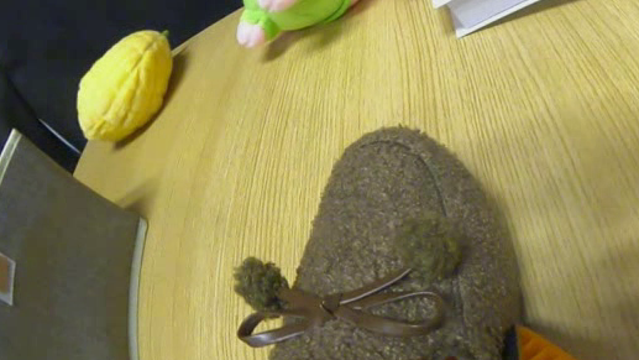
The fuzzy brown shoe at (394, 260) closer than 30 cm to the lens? Yes.
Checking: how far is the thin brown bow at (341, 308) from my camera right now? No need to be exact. Roughly 13 cm.
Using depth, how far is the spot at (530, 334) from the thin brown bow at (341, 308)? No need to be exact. Roughly 7 cm.
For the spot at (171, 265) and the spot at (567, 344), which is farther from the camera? The spot at (171, 265).
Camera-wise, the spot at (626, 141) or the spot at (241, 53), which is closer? The spot at (626, 141).
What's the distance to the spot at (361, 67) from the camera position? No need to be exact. Roughly 32 cm.
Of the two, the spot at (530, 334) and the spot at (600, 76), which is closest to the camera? The spot at (530, 334).
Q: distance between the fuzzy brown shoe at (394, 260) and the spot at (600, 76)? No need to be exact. Roughly 18 cm.
